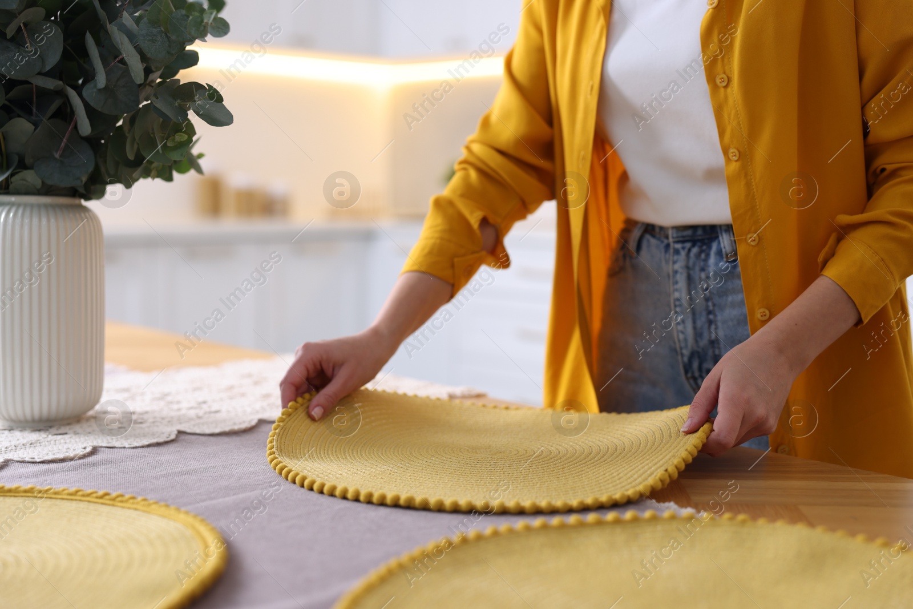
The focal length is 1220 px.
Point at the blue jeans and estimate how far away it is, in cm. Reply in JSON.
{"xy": [669, 316], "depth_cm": 127.4}
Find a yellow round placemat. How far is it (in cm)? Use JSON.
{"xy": [479, 455], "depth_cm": 100.6}
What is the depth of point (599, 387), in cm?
137.6
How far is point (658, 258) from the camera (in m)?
1.284
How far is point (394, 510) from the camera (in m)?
0.898
